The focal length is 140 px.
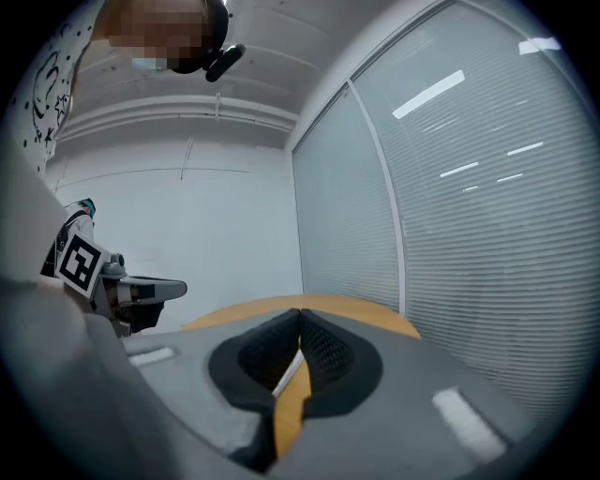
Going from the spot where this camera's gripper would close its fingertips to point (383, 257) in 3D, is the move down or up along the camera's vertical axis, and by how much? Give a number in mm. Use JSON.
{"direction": "down", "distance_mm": 56}

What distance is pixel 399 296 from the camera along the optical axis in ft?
2.032

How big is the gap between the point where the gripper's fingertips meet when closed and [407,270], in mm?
743

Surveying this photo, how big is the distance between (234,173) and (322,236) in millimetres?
1404

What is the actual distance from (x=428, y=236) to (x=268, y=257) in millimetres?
1514

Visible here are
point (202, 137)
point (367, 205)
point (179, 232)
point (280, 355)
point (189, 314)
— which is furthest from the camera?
point (202, 137)

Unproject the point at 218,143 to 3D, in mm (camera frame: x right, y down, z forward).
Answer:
(-1168, -1335, 1619)

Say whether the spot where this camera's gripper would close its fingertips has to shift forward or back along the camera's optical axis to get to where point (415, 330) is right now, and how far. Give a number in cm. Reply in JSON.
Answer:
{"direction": "forward", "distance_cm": 26.1}

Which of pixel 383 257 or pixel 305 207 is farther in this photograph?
pixel 305 207

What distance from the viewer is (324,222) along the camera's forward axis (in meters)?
1.216

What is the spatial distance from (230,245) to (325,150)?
4.557 ft

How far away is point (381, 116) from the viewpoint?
0.655m

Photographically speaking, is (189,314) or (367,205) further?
(189,314)

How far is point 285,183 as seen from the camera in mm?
1953

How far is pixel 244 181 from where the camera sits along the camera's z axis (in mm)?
1694

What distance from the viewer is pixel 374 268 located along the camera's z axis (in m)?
0.789

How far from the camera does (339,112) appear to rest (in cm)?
96.8

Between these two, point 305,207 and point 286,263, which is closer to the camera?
point 305,207

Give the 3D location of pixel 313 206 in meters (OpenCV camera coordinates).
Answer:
(0.118, -0.310, 1.368)

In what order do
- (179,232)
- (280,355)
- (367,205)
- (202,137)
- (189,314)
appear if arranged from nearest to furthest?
(280,355)
(367,205)
(189,314)
(179,232)
(202,137)

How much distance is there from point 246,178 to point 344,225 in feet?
4.709

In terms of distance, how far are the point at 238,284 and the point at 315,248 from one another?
928 mm

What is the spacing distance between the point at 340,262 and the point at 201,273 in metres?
1.399

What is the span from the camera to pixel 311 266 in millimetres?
1404

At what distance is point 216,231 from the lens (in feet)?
4.745

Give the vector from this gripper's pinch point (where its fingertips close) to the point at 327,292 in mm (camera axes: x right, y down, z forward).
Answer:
(235, 426, 1074)

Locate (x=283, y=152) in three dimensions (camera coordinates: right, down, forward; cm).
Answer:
(-28.4, -135.7, 202.9)
